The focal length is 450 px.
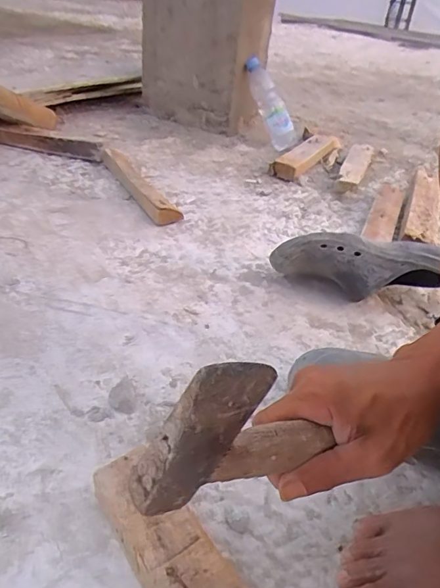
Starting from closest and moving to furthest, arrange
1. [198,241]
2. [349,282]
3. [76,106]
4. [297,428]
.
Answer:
1. [297,428]
2. [349,282]
3. [198,241]
4. [76,106]

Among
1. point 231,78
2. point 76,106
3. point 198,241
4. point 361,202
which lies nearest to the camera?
point 198,241

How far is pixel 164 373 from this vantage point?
528mm

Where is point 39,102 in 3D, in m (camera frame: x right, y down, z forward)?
(-0.476, -0.502, 1.187)

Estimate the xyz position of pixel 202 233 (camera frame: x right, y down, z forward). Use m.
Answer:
(-0.031, -0.107, 0.805)

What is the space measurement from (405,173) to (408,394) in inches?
38.86

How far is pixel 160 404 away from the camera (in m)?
0.491

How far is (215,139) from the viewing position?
1205 millimetres

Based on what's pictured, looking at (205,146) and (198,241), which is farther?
(205,146)

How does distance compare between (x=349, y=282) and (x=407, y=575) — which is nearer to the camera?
(x=407, y=575)

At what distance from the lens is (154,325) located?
0.597 meters

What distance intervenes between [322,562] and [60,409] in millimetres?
290

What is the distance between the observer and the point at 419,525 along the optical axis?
1.273 ft

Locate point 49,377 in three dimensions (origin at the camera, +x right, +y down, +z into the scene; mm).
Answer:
(-191, 94, 507)

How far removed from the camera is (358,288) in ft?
2.091

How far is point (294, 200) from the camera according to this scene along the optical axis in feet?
3.097

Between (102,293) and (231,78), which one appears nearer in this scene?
(102,293)

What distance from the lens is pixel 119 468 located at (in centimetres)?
38.8

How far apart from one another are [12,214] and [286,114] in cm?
72.2

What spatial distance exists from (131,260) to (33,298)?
0.164 metres

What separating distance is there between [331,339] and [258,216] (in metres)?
0.334

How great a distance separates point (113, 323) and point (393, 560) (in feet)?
1.311

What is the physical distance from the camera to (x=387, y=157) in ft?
4.045
